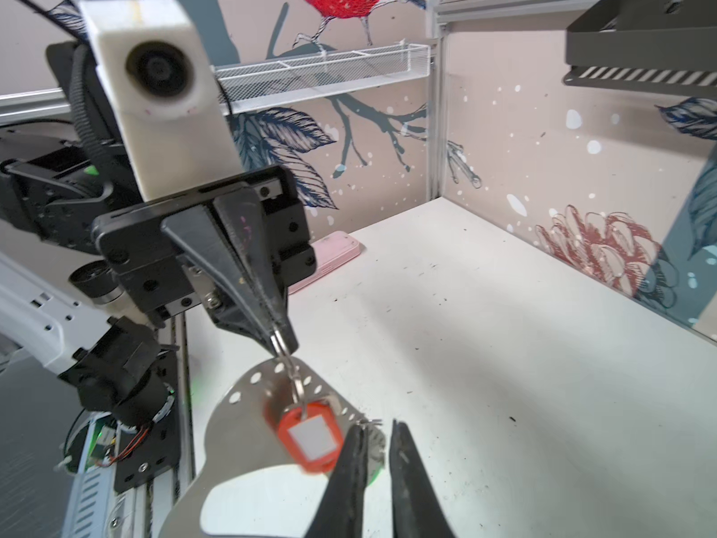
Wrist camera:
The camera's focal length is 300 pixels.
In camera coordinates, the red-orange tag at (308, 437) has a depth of 0.129 meters.
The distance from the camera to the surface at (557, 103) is 0.544 meters.
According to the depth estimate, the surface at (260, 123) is 0.654 meters from the camera.
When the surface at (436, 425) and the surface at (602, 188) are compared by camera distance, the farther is the surface at (602, 188).
